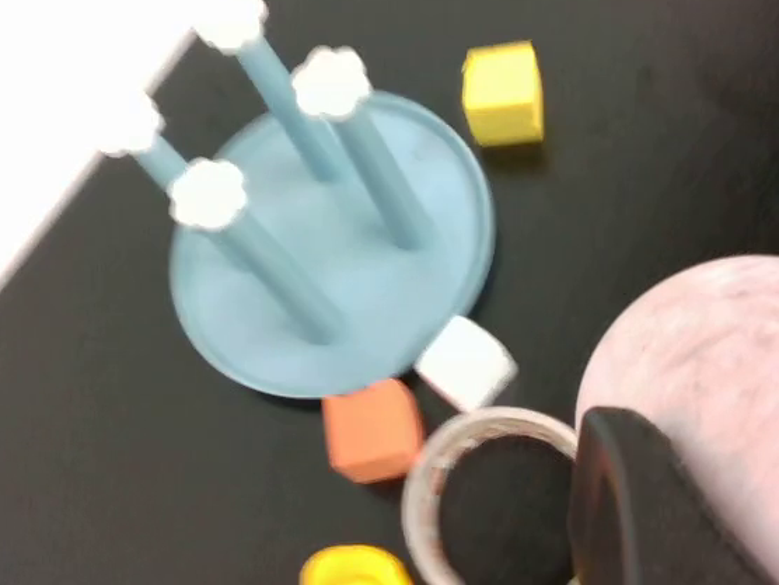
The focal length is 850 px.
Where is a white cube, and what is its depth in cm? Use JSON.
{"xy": [464, 364], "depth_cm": 39.6}
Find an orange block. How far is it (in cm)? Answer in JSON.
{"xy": [373, 429], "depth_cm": 39.0}
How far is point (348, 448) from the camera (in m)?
0.389
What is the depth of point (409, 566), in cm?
38.3
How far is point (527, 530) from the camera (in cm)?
37.3
